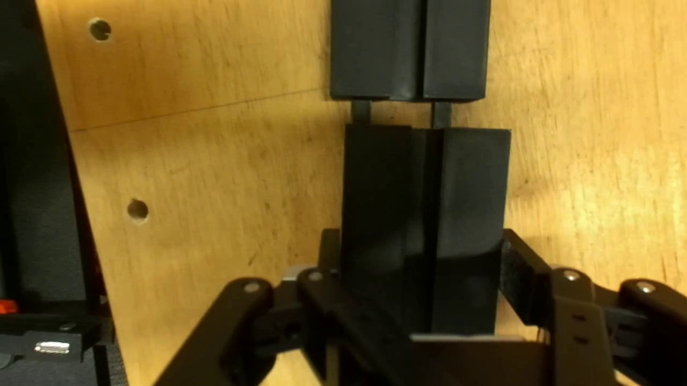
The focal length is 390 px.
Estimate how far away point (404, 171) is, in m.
0.14
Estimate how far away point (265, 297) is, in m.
0.11
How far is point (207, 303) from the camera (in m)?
0.19
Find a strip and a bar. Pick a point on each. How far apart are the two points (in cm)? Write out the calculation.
Strip: at (456, 49), depth ~ 15.0 cm
Bar: at (475, 188), depth ~ 14.5 cm
Offset in the image plane ~ 5.4 cm
Depth offset = 15.0 - 14.5 = 0.5 cm
Distance = sqrt(offset in the image plane**2 + depth offset**2) = sqrt(5.4**2 + 0.5**2) = 5.4 cm
